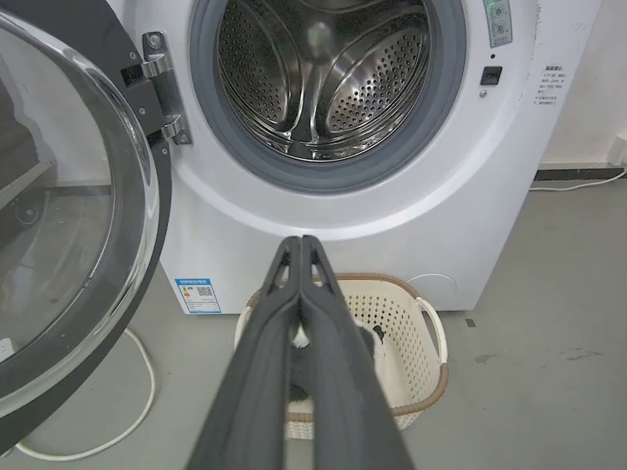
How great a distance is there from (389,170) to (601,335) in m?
0.58

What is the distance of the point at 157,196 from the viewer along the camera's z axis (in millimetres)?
299

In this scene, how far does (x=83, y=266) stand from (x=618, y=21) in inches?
50.11

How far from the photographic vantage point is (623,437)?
1.623 feet

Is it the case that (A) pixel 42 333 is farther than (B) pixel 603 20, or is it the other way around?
(B) pixel 603 20

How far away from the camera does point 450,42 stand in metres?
0.36

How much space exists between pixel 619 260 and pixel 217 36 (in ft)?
3.37

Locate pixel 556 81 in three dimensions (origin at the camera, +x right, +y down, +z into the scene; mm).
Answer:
(295, -186, 373)

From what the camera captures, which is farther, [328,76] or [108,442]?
[328,76]

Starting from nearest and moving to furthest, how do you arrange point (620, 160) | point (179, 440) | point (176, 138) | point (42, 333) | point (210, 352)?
1. point (42, 333)
2. point (176, 138)
3. point (179, 440)
4. point (210, 352)
5. point (620, 160)

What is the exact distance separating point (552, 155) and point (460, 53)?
2.854ft

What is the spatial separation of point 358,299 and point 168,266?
355 mm

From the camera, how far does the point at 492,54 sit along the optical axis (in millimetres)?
373

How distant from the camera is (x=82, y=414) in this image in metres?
0.56

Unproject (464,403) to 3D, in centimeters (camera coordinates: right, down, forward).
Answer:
(26.1, 29.3, 55.5)

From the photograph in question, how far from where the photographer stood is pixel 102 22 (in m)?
0.29

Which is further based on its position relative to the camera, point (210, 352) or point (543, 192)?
point (543, 192)

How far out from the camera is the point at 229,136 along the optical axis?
1.452ft

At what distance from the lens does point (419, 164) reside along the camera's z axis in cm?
46.8

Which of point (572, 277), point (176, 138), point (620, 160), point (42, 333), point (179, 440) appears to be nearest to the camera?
point (42, 333)

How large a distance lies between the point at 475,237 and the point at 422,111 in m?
0.23

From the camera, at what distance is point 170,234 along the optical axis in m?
0.53

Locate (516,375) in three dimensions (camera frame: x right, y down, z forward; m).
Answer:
(0.375, 0.260, 0.588)
